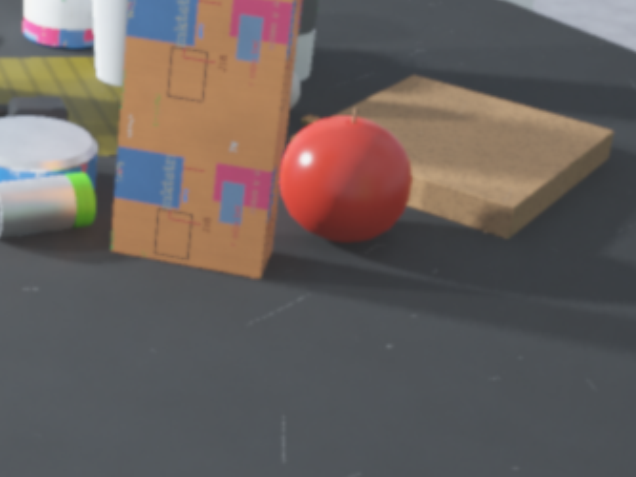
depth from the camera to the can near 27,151 34.1 inches
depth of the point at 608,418 28.9 inches
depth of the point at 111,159 37.9 inches
